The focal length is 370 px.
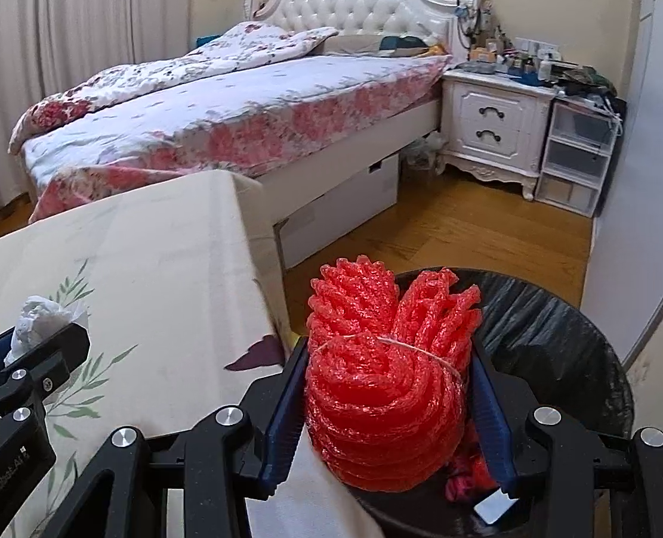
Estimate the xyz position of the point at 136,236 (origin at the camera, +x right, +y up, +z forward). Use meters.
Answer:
(-0.195, 0.030, 0.329)

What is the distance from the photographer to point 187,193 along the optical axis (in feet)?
1.282

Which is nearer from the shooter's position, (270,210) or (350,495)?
(350,495)

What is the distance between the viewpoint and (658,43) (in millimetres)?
531

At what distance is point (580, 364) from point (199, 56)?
2385 millimetres

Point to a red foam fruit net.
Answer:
(389, 383)

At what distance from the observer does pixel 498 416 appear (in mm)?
74

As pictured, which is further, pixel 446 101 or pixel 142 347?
pixel 446 101

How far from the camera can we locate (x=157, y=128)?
71.6 cm

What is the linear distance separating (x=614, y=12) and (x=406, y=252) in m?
1.681

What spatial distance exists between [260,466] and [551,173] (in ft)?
5.983

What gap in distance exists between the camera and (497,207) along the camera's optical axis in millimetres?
1556

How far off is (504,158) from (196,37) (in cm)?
288.3

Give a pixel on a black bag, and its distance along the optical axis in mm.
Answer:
(557, 322), 303 mm

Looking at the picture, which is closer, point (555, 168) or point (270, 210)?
point (270, 210)

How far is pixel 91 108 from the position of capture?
1077mm

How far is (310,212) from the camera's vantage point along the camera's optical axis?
1.240 meters

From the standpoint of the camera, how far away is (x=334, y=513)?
13.5 centimetres

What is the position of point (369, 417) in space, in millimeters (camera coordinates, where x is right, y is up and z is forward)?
(8, -33, 77)
